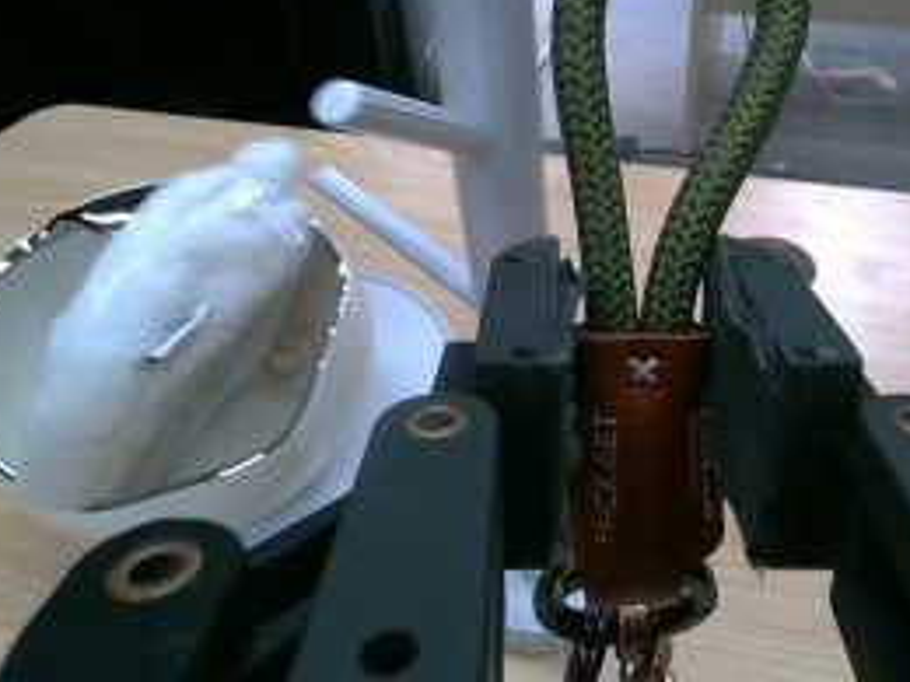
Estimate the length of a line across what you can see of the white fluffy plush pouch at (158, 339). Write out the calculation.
Actual size ≈ 13.1 cm
Edges: (44, 504), (292, 148)
Size in pixels = √((292 − 44)² + (504 − 148)²) = 434 px
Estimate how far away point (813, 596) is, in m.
0.270
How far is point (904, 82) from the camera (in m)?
1.899
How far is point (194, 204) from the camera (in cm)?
22.5
